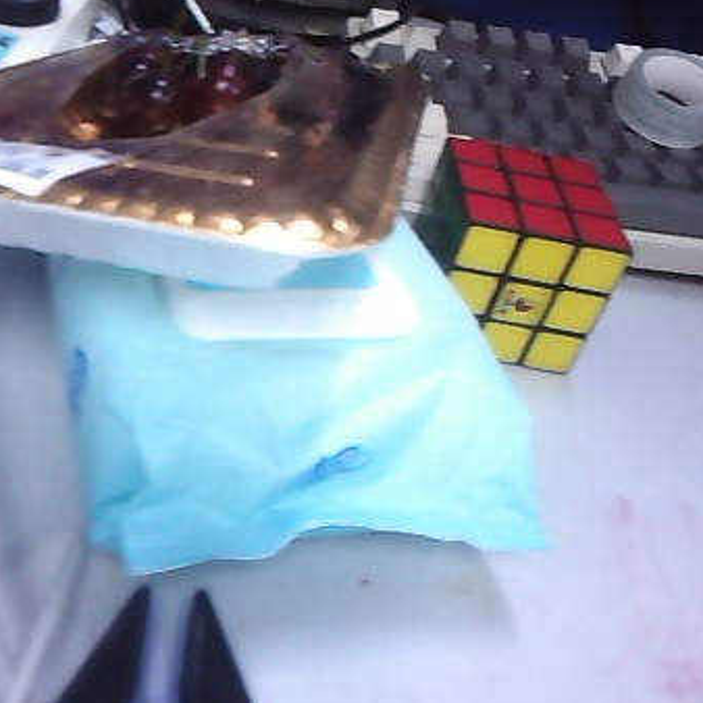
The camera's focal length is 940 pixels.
**Estimate the left/right move needed to align the gripper with the puzzle cube. Tell me briefly.**
About 9.2 centimetres right.

**Euclidean distance, fingertips → the blue pack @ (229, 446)? Tell me briefly.**
The blue pack is 12.9 centimetres away.

**what's the forward distance to the puzzle cube from the fingertips along the gripper's pointing direction
Tell me briefly.**
20.8 centimetres or so.

